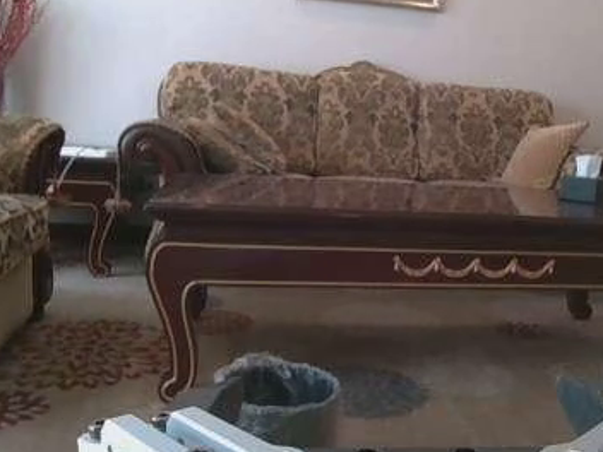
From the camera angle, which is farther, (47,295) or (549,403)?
(47,295)

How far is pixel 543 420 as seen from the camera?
169.4 cm

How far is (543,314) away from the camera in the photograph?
2687mm

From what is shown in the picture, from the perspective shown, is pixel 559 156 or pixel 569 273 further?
pixel 559 156

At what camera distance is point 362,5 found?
371.3 cm

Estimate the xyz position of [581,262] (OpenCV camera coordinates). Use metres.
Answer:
(0.785, 0.103, 1.824)

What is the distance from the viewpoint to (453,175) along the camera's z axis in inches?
138.56

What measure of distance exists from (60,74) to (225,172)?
1243mm

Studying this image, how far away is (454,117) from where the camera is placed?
3.531 metres

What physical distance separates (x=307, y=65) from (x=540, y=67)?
1377mm

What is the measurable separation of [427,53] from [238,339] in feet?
7.379

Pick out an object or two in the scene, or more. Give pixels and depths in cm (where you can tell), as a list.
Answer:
- table (451, 252): 177.5 cm
- bin (276, 403)

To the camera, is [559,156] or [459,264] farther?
[559,156]

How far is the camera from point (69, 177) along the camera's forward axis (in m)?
2.877

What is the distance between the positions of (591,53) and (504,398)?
2.800 m

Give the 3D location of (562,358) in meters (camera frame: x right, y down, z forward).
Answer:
(0.872, 0.445, 2.175)

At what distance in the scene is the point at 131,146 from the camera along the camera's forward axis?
277.4 cm

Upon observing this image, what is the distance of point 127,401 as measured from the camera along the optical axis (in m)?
1.751
